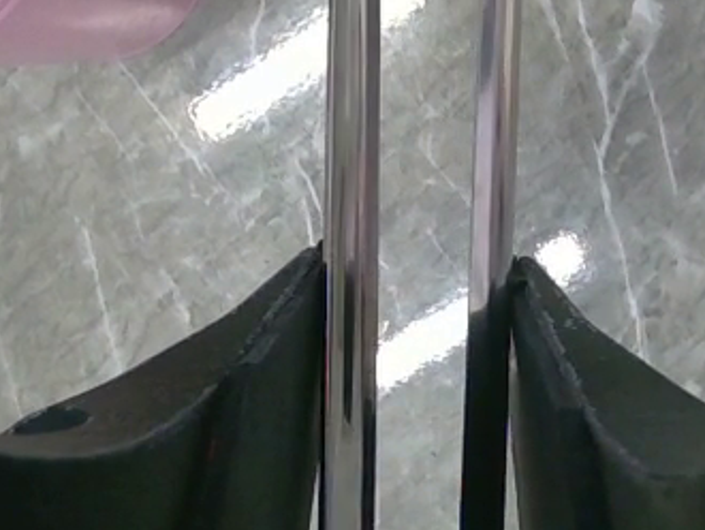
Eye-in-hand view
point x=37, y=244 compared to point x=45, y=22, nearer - Point x=45, y=22.
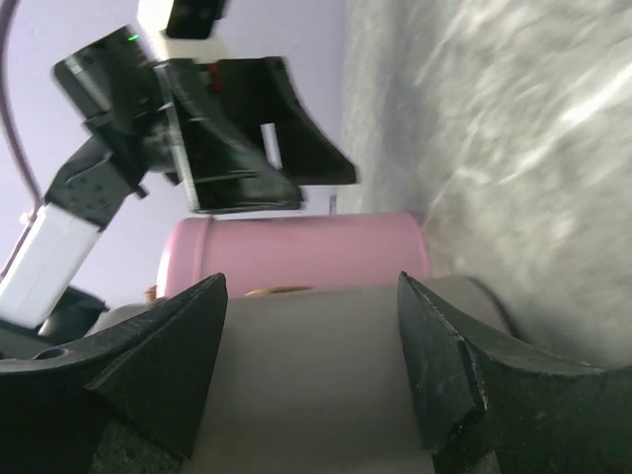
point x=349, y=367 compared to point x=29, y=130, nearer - Point x=349, y=367.
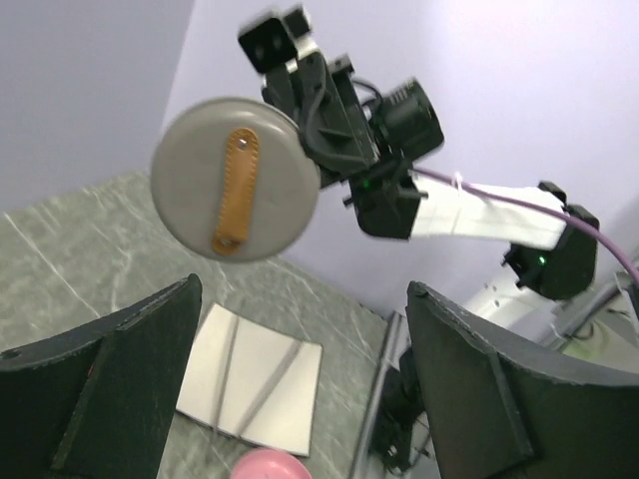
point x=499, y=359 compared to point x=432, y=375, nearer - Point x=499, y=359.
